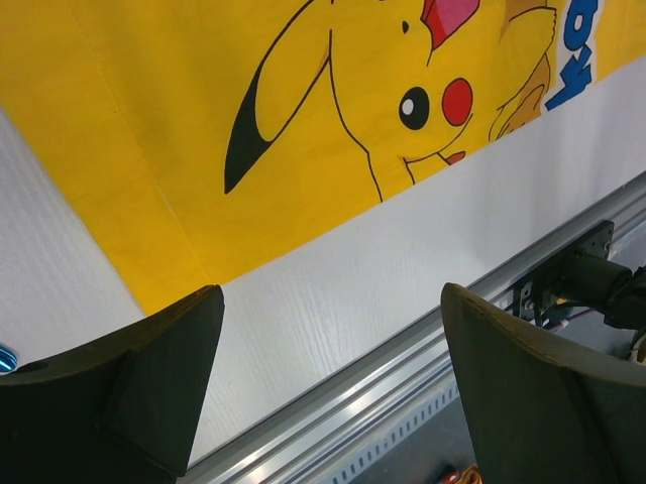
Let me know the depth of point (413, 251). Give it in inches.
Around 13.5 in.

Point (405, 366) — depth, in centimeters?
Around 40.3 cm.

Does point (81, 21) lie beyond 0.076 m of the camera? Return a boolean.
true

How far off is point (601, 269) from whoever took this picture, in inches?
It's 18.4 in away.

